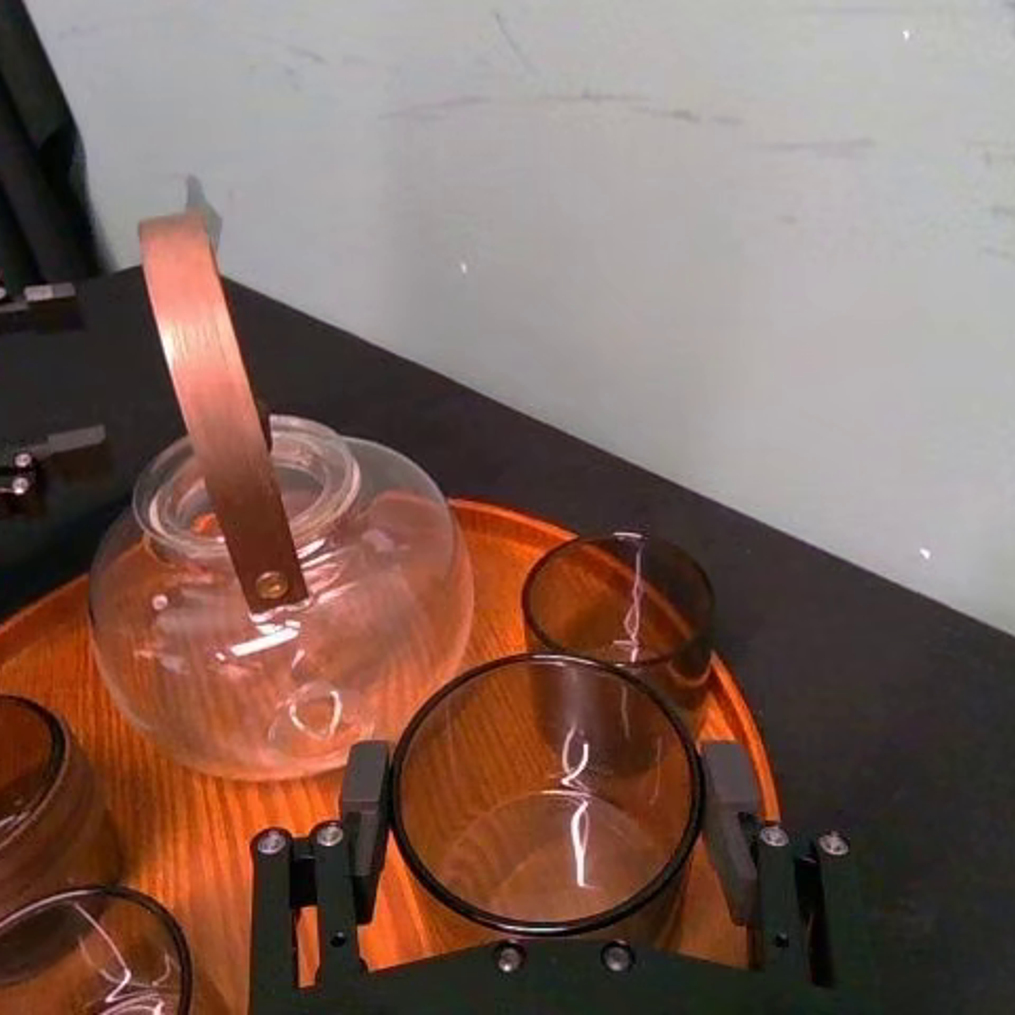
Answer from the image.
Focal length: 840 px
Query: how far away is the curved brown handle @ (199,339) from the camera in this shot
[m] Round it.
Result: 0.22 meters
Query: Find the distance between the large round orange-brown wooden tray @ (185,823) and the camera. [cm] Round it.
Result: 29 centimeters
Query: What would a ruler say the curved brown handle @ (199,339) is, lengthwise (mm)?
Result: 115 millimeters
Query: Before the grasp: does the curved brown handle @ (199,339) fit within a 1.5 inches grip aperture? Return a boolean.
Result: True
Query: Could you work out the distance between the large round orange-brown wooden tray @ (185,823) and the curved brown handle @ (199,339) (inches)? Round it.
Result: 7 inches
